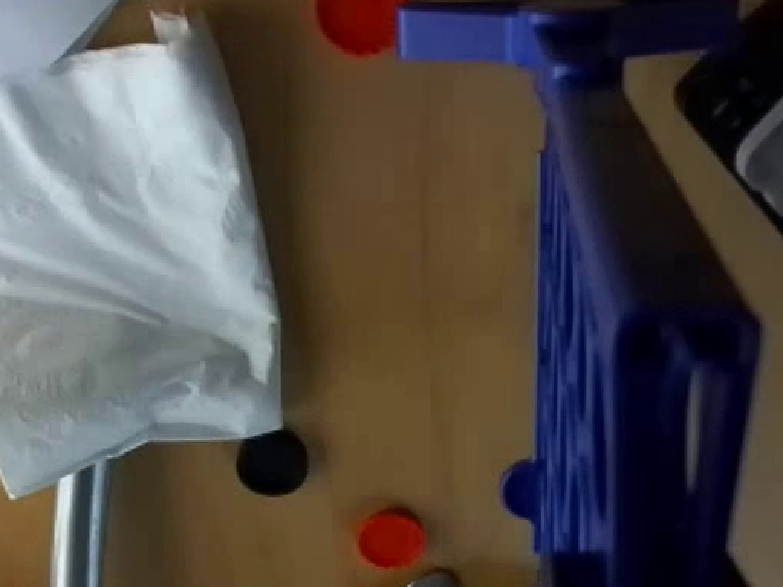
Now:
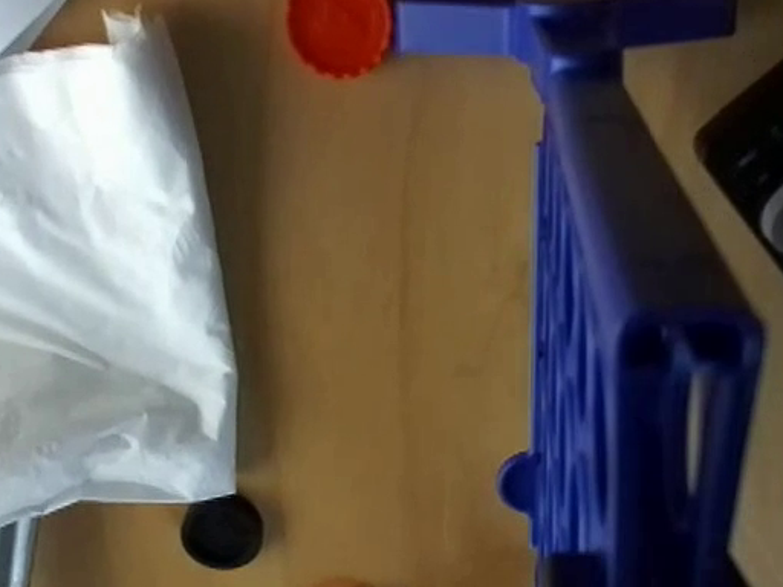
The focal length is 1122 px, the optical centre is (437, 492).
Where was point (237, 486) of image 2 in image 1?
[284, 422]
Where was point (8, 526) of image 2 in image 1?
[87, 469]
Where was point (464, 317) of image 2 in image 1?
[477, 259]
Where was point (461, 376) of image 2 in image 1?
[477, 312]
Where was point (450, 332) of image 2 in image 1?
[466, 273]
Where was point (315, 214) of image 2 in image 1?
[343, 177]
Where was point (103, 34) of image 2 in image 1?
[152, 32]
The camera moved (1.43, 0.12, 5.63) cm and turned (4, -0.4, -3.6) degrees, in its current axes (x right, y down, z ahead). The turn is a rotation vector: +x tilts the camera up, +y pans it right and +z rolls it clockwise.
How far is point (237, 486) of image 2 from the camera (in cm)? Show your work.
Same point in image 1: (284, 422)
Lens distortion: small
With the camera's turn undone = (284, 422) rotated by (-4, 0.4, 3.6) degrees = (295, 491)
Shift in x = 295 - 237 = 58 px
Pixels from centre = 295 - 437 = -142 px
Depth = (focal length * move right - pixels from centre * move ahead) / shift = (1122 * 1.43 - (-142) * 5.63) / 58 = (1604.46 - (-799.46)) / 58 = 2403.92 / 58 = 41.4 cm
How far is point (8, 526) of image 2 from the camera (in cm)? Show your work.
Same point in image 1: (87, 469)
Lens distortion: small
With the camera's turn undone = (87, 469) rotated by (-4, 0.4, 3.6) degrees = (95, 526)
Shift in x = 95 - 8 = 87 px
Pixels from centre = 95 - 437 = -342 px
Depth = (focal length * move right - pixels from centre * move ahead) / shift = (1122 * 1.43 - (-342) * 5.63) / 87 = (1604.46 - (-1925.46)) / 87 = 3529.92 / 87 = 40.6 cm
